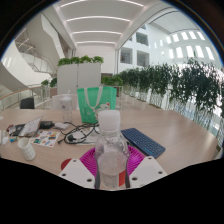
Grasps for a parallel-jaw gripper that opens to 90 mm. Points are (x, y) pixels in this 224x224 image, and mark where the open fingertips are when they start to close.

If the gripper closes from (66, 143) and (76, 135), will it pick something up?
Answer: Yes

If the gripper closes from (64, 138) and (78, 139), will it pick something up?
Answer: No

